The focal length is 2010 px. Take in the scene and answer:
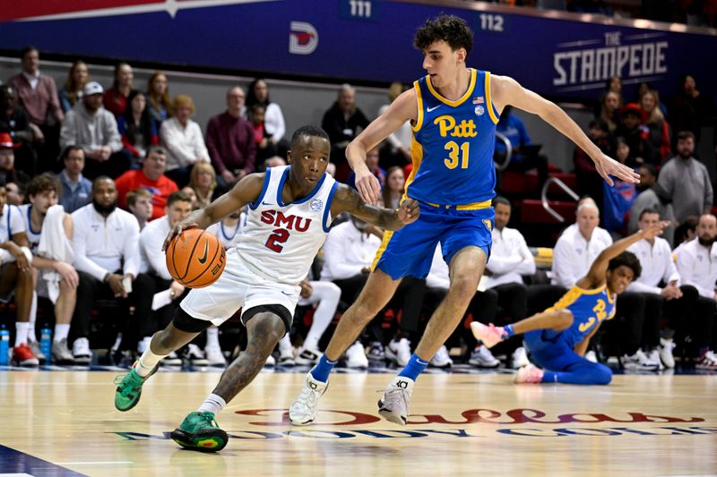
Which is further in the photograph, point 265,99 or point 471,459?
point 265,99

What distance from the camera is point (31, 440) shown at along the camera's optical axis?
8649mm

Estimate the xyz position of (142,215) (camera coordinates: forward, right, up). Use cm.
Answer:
(1873, -202, 22)

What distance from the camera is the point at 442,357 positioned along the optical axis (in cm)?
1872

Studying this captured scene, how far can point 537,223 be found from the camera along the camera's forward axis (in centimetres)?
2485

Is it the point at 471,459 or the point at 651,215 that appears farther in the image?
the point at 651,215

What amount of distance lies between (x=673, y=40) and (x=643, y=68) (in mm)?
772

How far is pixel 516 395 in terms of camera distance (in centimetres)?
1431

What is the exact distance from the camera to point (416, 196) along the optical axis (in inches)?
413

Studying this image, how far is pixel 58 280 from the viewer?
17.0 meters

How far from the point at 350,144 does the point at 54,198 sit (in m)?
7.48

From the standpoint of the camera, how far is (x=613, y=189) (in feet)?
79.1

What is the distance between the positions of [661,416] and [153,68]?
12.4 metres

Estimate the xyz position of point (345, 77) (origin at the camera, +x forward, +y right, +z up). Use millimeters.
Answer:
(25465, -165, 2049)

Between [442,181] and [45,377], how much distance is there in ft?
16.9

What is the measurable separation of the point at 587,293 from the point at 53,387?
17.6ft

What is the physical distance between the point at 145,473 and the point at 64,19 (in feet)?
50.5

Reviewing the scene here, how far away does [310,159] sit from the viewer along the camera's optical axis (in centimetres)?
952

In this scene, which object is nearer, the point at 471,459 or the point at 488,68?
the point at 471,459

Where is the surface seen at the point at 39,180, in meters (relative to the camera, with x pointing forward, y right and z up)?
(17.03, -2.71, 0.49)

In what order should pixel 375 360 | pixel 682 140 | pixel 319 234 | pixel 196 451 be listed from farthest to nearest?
pixel 682 140 > pixel 375 360 > pixel 319 234 > pixel 196 451

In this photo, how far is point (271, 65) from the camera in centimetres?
2460

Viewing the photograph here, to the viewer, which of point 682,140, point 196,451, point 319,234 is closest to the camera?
point 196,451
